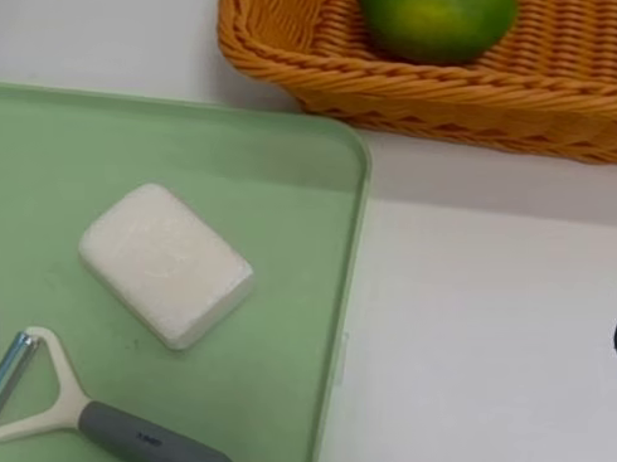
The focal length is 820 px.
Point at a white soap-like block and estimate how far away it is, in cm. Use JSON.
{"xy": [178, 275], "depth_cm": 43.1}
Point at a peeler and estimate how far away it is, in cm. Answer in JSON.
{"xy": [166, 453], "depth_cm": 39.9}
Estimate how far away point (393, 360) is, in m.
0.428
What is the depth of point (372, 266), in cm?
45.0
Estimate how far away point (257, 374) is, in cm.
43.1
